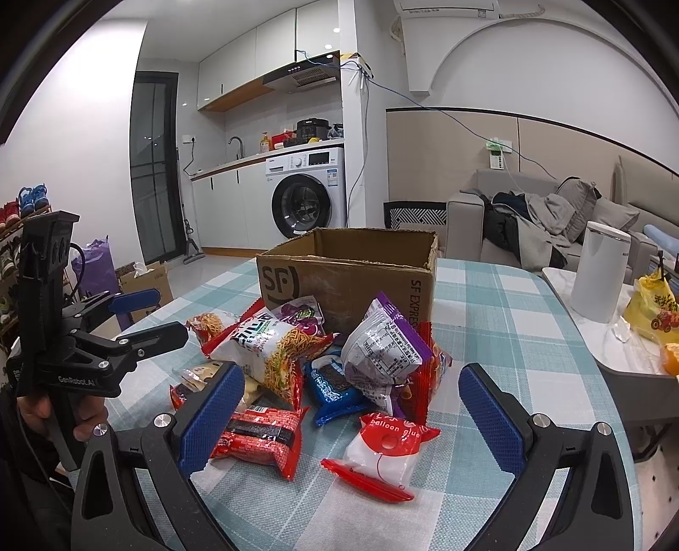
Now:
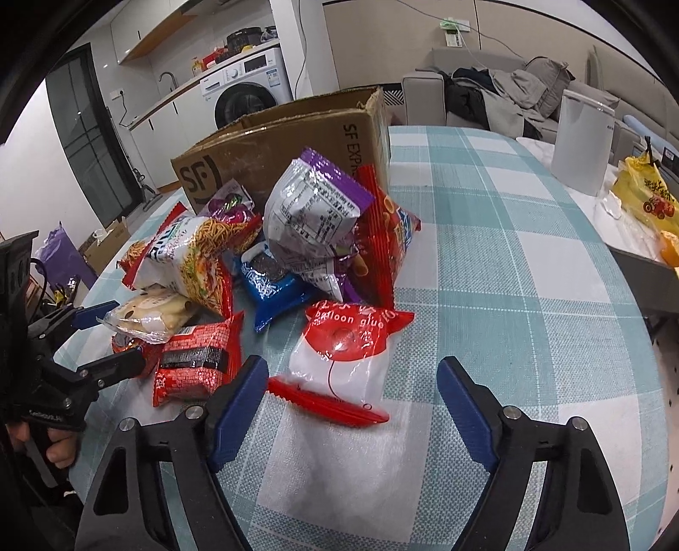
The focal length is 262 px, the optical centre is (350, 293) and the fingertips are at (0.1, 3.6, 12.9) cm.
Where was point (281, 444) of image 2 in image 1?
[326, 507]
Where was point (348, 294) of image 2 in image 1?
[396, 411]
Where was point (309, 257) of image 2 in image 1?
[374, 381]
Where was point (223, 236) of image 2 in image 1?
[303, 344]
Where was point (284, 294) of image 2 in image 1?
[343, 401]
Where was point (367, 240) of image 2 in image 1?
[415, 375]
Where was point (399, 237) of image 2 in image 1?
[438, 374]
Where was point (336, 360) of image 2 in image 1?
[384, 454]
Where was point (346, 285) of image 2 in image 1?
[395, 404]
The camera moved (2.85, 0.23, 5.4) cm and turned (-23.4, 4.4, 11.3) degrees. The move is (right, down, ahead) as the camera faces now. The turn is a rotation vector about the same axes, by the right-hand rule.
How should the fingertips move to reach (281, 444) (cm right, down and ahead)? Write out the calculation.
In image 1: (326, 507)
Lens distortion: too large to triangulate
Depth by eye: about 11.0 cm
Right of the camera: about -3.4 cm
Down from the camera: about 7.5 cm
Offset = (right, down, depth) - fingertips = (-3.4, 7.5, 11.0) - (0.1, 3.6, 12.9) = (-3.5, 3.9, -1.9) cm
Between the fingers? no
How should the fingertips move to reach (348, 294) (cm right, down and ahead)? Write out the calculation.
In image 1: (396, 411)
Lens distortion: too large to triangulate
Depth by eye: about 13.8 cm
Right of the camera = (x - centre x) * depth / focal length = (348 - 350) * 13.8 / 262 = -0.1 cm
Down from the camera = (y - centre y) * depth / focal length = (294 - 293) * 13.8 / 262 = 0.1 cm
Offset = (right, down, depth) - fingertips = (-0.1, 0.1, 13.8) - (0.1, 3.6, 12.9) = (-0.2, -3.5, 0.9) cm
Between the fingers? no
